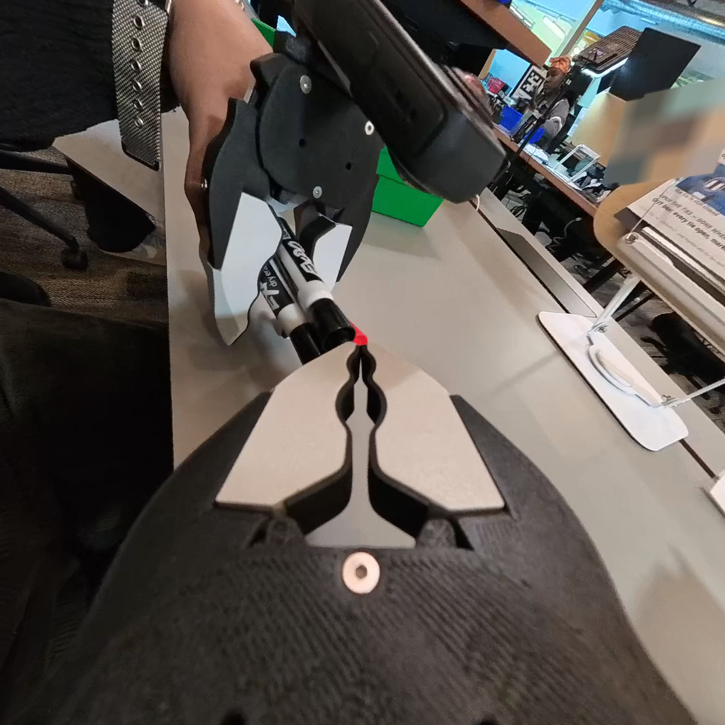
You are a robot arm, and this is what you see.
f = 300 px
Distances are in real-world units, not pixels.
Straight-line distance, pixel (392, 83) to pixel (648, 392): 54.7 centimetres.
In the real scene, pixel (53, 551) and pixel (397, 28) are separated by 29.4 centimetres, point to point.
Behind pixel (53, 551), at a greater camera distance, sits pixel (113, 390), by 6.0 centimetres.
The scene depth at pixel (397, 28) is 9.7 centimetres.
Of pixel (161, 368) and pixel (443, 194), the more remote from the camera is pixel (161, 368).
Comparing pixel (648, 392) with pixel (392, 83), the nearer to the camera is pixel (392, 83).
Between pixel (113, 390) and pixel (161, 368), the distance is 3.9 centimetres.
